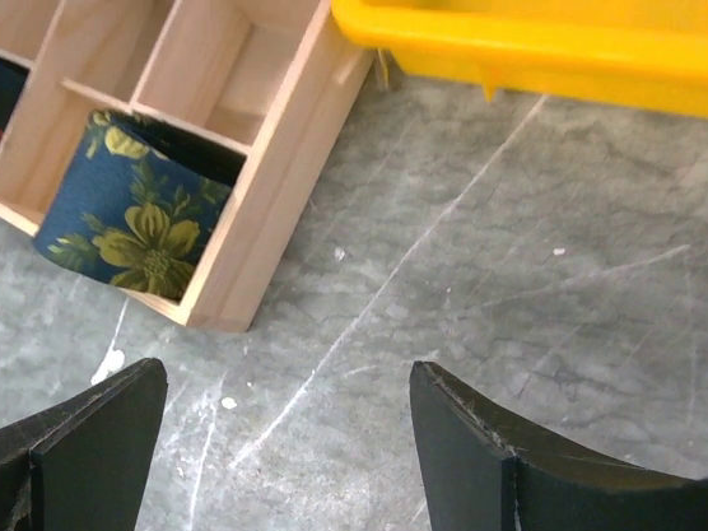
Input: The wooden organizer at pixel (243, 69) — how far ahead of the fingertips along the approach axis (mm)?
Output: 212mm.
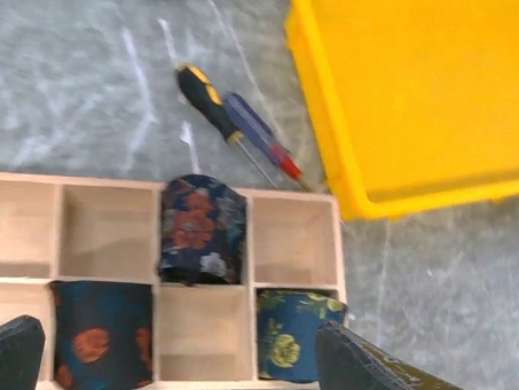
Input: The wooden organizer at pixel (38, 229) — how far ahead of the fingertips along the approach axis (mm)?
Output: 205mm.
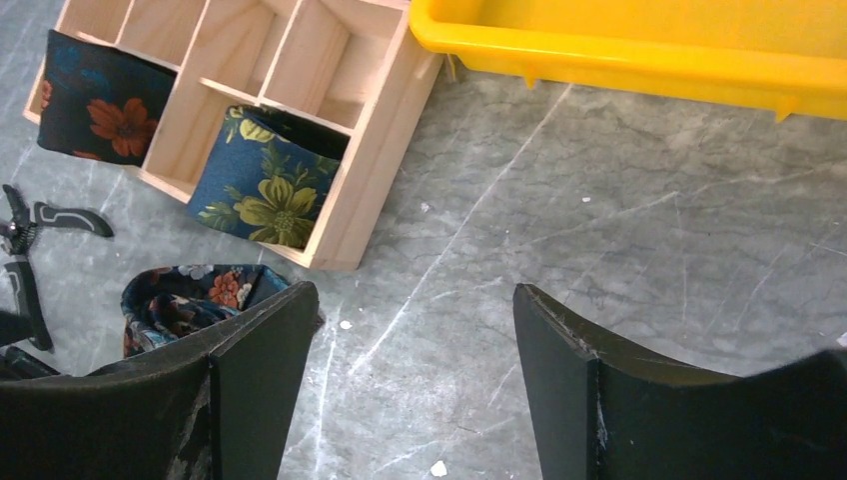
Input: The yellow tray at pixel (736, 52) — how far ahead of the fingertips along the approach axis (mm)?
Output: 89mm.
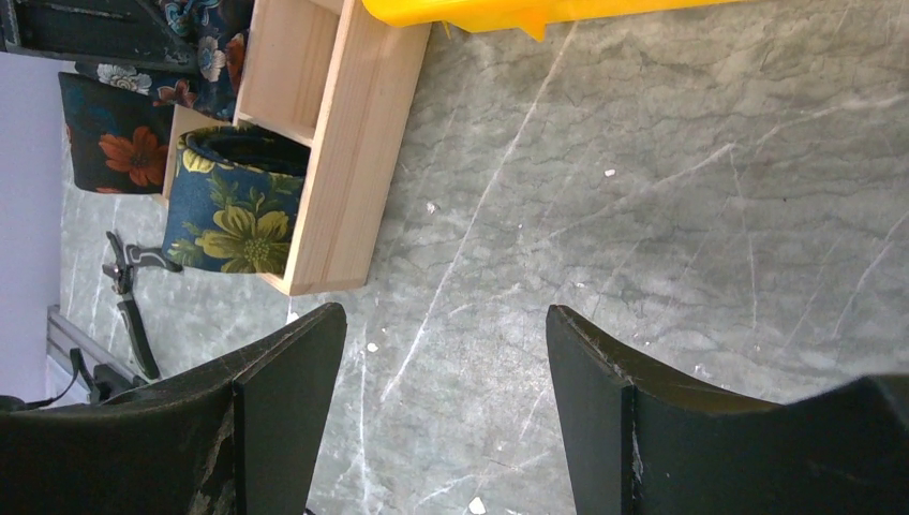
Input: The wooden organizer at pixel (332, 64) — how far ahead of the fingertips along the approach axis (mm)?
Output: 125mm.
